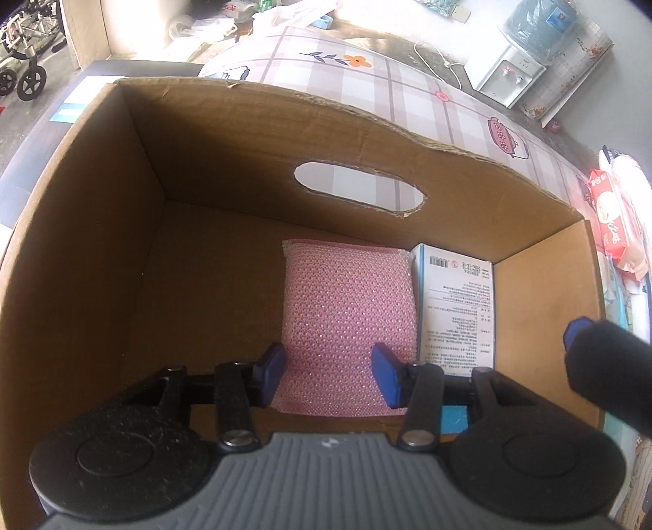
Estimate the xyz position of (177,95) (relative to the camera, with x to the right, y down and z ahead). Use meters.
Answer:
(-0.074, -0.088, 0.113)

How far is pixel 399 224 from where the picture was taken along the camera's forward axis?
0.20m

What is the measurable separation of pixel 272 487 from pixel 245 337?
14.9 centimetres

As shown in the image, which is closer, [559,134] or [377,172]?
[377,172]

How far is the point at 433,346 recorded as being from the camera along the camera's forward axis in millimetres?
191

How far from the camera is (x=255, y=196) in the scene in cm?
18.8

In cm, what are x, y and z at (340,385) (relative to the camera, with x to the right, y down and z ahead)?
(0.5, 5.5, 15.0)

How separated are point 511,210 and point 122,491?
21.1 centimetres

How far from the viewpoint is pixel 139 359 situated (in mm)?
166

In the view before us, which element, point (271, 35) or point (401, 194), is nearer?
point (401, 194)

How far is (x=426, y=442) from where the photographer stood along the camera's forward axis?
0.189 ft

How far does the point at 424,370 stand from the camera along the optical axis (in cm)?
9.5

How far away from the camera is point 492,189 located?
150mm

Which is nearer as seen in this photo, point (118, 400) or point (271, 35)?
point (118, 400)

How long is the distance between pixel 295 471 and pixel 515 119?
71.48 inches

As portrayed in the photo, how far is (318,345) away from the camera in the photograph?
6.05 inches

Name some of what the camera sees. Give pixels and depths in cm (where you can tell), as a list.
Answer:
- white-and-blue carton (456, 301): 20.5 cm
- pink mesh sponge (346, 309)
- water dispenser (509, 73)
- open cardboard box (228, 133): 13.9 cm

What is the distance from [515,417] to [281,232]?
18.5 centimetres
